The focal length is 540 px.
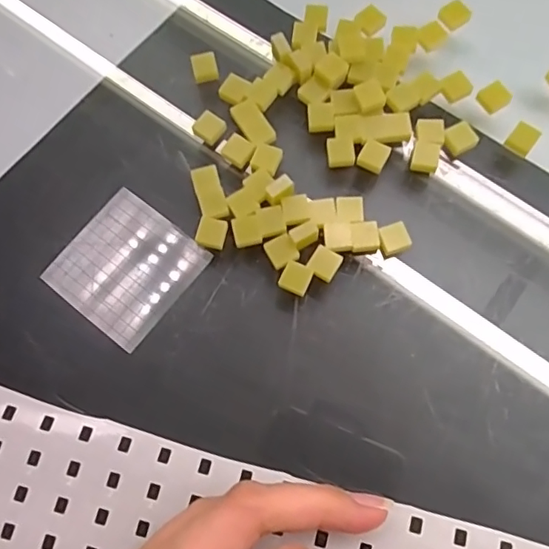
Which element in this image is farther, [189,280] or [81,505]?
[189,280]

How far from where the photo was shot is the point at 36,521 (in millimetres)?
182

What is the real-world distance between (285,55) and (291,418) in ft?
0.861

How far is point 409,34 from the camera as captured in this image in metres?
0.232

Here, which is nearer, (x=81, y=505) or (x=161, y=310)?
(x=81, y=505)

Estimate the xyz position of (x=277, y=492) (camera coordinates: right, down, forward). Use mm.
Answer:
(1, 65, 161)

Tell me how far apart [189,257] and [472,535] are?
2403 mm

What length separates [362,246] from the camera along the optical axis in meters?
0.207

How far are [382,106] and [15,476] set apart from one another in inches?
7.67

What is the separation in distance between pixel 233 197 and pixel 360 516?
0.122 meters

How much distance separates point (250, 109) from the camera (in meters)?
0.224

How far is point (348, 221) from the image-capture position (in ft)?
0.683

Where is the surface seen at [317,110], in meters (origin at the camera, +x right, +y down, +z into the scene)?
(0.017, -0.067, 0.223)

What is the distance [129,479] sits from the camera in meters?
0.186

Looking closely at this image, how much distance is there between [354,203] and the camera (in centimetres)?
21.0

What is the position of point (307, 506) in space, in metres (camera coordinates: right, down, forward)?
(0.010, 0.069, 0.162)

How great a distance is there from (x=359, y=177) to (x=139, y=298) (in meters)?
2.375

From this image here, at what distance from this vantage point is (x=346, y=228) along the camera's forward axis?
0.208 metres

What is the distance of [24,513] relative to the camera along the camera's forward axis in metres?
0.183

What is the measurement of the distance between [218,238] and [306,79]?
78 millimetres

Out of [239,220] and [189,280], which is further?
[189,280]

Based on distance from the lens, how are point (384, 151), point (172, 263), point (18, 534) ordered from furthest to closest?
1. point (172, 263)
2. point (384, 151)
3. point (18, 534)

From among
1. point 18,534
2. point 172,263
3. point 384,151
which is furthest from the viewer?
point 172,263
